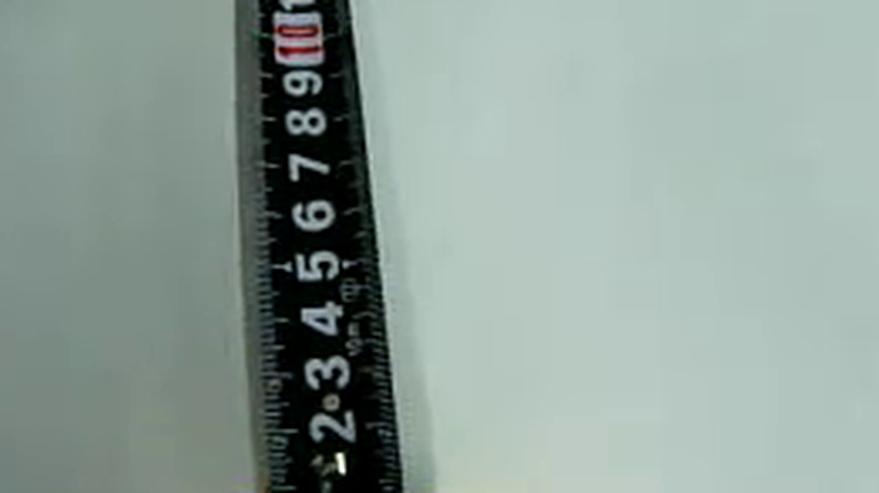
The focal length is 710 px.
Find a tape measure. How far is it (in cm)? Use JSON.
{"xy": [320, 350], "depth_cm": 11.6}
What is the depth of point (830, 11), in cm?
16.4
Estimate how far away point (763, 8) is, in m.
0.165
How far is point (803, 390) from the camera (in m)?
0.129
